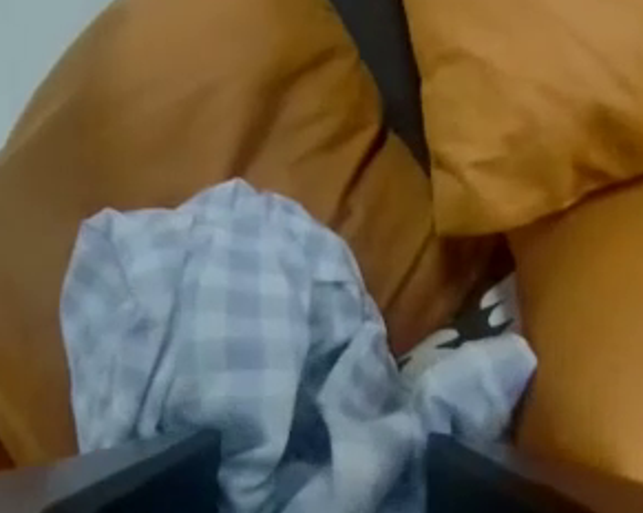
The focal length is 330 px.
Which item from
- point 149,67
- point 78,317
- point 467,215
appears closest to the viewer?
point 467,215

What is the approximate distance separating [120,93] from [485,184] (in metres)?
0.203

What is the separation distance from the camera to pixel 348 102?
0.203m

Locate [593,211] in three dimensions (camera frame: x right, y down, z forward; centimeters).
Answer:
(9.2, -1.6, 9.5)

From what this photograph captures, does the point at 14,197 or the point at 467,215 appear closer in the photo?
the point at 467,215

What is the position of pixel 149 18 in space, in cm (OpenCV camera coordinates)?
(-11.0, -15.5, 17.6)

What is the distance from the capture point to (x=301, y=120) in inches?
7.62

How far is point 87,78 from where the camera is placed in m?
0.173

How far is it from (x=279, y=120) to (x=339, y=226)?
7.3 centimetres

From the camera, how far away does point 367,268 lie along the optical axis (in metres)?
0.188

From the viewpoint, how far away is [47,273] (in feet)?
0.630

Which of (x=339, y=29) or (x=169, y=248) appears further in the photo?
(x=339, y=29)

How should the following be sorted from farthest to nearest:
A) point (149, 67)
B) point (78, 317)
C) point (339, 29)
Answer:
1. point (339, 29)
2. point (149, 67)
3. point (78, 317)

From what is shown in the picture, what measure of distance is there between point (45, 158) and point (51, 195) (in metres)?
0.025

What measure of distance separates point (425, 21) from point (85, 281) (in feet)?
0.571

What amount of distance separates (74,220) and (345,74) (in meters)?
0.200

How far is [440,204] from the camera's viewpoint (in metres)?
0.112

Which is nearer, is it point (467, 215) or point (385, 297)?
point (467, 215)

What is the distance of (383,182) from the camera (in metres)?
0.203

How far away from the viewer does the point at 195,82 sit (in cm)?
17.6

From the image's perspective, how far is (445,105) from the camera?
98mm

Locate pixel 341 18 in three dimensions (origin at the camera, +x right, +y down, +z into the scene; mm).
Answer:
(16, -187, 232)

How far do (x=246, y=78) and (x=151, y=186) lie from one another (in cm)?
8.4
